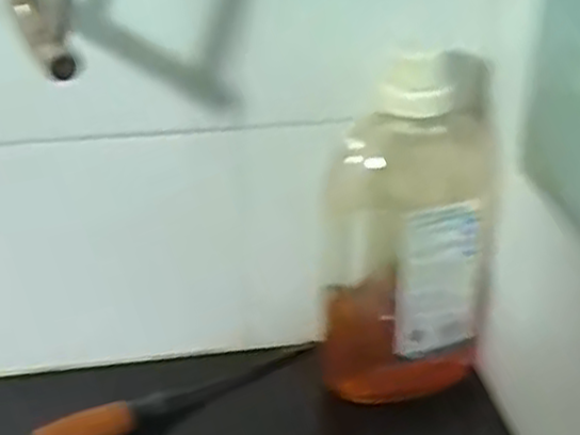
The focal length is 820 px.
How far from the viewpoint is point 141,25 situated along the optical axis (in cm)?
53.2

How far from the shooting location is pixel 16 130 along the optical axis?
52.6cm

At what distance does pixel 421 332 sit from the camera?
22.50 inches

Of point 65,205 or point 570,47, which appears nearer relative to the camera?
point 570,47

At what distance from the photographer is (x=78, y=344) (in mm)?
807

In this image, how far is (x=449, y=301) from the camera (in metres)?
0.567

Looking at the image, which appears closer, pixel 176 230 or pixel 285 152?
pixel 285 152

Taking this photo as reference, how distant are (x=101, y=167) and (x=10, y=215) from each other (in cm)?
10.3

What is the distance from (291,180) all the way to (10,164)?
21.2 cm

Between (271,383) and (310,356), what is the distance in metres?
0.036

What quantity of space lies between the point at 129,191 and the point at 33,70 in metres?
0.185

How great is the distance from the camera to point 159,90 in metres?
0.501

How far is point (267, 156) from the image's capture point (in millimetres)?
605

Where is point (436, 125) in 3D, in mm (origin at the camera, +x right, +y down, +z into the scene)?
(90, -57, 505)

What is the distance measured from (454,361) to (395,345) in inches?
2.12

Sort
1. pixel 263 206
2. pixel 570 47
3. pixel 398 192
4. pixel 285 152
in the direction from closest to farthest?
pixel 570 47, pixel 398 192, pixel 285 152, pixel 263 206

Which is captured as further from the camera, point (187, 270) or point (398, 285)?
point (187, 270)

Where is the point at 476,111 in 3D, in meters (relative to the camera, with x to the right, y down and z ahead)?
(0.128, -0.073, 0.567)

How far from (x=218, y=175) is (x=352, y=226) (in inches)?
4.80

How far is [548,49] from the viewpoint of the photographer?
459mm

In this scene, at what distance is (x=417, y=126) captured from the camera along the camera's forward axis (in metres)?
0.500

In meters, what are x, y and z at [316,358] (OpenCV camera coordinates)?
(0.020, 0.106, 0.614)

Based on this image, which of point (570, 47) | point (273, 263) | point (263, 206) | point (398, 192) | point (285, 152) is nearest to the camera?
point (570, 47)
